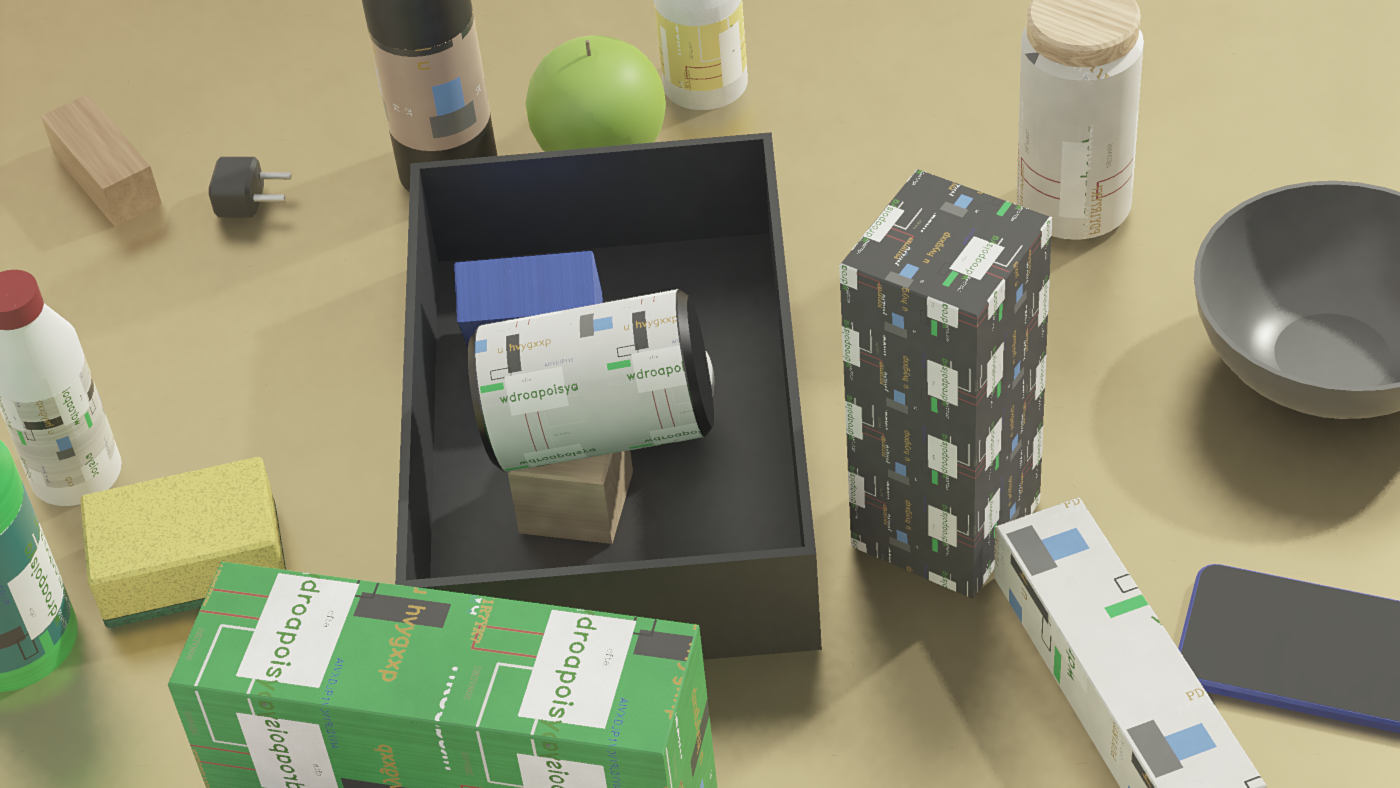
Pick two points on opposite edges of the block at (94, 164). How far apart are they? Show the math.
Actual size: about 3.9 cm
Endpoints: (76, 180), (126, 139)
Size in pixels = sqrt((126 - 76)^2 + (180 - 139)^2) = 65 px
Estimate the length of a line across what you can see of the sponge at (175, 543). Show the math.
Actual size: about 9.7 cm
Endpoints: (86, 563), (277, 521)
Size in pixels = sqrt((277 - 86)^2 + (563 - 521)^2) = 196 px
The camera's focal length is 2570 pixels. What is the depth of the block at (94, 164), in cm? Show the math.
Depth = focal length * actual size / size in pixels = 2570 * 3.9 / 65 = 154.2 cm
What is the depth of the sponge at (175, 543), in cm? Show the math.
Depth = focal length * actual size / size in pixels = 2570 * 9.7 / 196 = 127.2 cm
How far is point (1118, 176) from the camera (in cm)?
141.7
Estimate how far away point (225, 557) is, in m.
1.29
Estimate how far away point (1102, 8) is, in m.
1.36
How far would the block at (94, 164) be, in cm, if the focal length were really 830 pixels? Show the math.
Depth = focal length * actual size / size in pixels = 830 * 3.9 / 65 = 49.8 cm
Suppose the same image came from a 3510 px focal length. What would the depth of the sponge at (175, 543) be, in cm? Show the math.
Depth = focal length * actual size / size in pixels = 3510 * 9.7 / 196 = 173.7 cm
